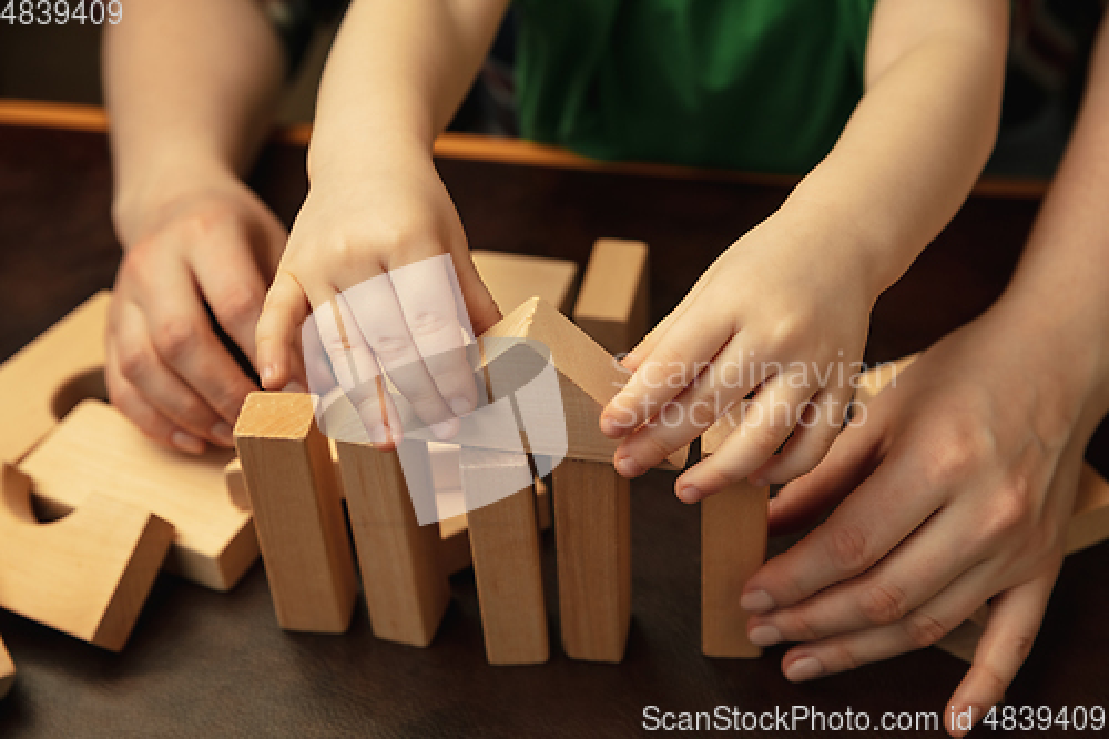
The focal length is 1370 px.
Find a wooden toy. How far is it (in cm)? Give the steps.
Location: (728, 555)
Endpoints: (726, 655), (733, 418)
Span in pixels = √((733 - 726)² + (655 - 418)²) = 237 px
Physical span ≈ 8.6 cm
Depth = focal length · physical span / span in pixels = 1370 · 8.6 / 237 = 49.7 cm
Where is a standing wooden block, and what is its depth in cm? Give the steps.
Location: (296, 511)
Endpoints: (269, 393), (324, 631)
Span in pixels = √((324 - 269)² + (631 - 393)²) = 244 px
Physical span ≈ 8.9 cm
Depth = focal length · physical span / span in pixels = 1370 · 8.9 / 244 = 50.0 cm
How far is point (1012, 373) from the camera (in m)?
0.53
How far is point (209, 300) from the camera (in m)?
0.58
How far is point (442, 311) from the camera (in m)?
0.46
